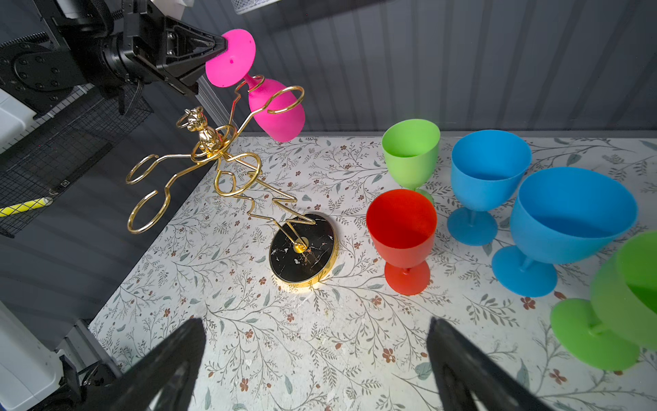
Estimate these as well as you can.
- Horizontally speaking, does the blue cup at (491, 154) need to move left or right to be in the middle of the image?
- left
- In the picture, does the path from the red goblet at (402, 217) to the blue cup go down or up?
- up
